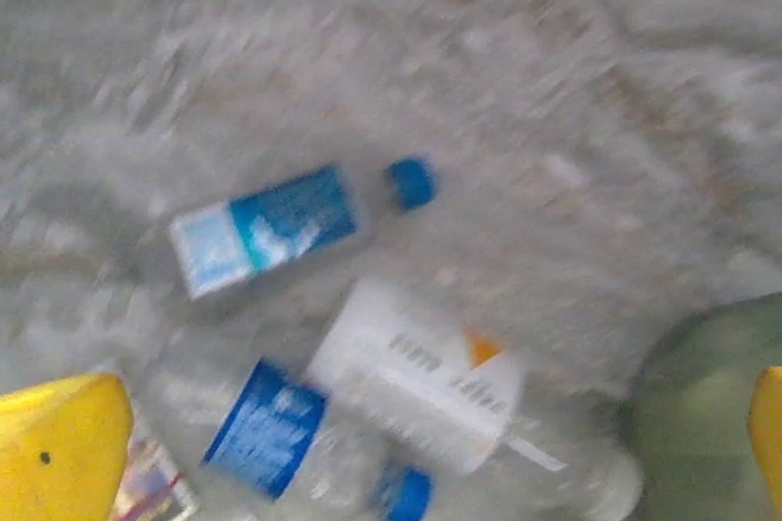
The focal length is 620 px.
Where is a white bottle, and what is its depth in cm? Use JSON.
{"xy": [242, 239], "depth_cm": 31.5}
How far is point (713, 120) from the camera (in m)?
0.468
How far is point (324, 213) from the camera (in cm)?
33.0
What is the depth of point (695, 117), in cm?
46.6
